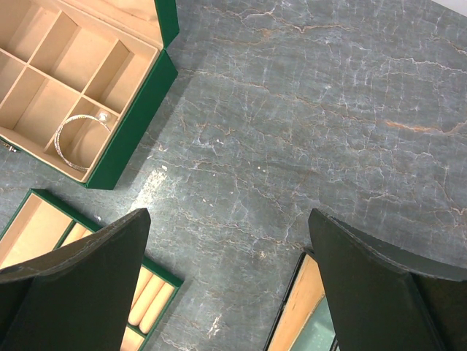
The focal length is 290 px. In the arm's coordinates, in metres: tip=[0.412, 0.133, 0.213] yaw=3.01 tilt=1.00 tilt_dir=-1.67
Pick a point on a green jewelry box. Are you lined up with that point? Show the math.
Green jewelry box: pixel (91, 58)
Spot straight below the gripper: (238, 215)
Offset right in the image ≈ -0.188 m
Offset up in the image ≈ 0.204 m
Image right, in the arm's axes = (cos(yaw), sin(yaw)) = (cos(3.01), sin(3.01)) = (-0.991, 0.131)
Image up, in the arm's axes = (-sin(yaw), cos(yaw)) = (-0.131, -0.991)
Move = offset right × image right + offset up × image up = -0.188 × (-0.991, 0.131) + 0.204 × (-0.131, -0.991) = (0.160, -0.227) m
Goal = tip + move = (0.412, 0.133) + (0.160, -0.227) = (0.572, -0.094) m
Length of the move = √(0.160² + (-0.227)²) = 0.278 m
Lined up (within 0.02 m)? 0.278 ≥ 0.02, so no
